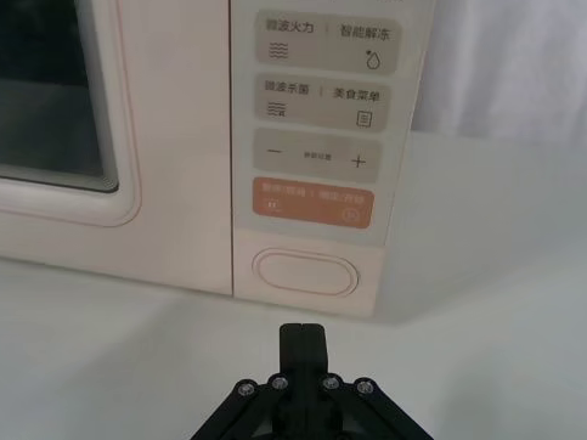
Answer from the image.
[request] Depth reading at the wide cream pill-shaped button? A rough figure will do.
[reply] Around 0.26 m
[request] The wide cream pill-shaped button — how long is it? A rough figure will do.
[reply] Around 0.06 m
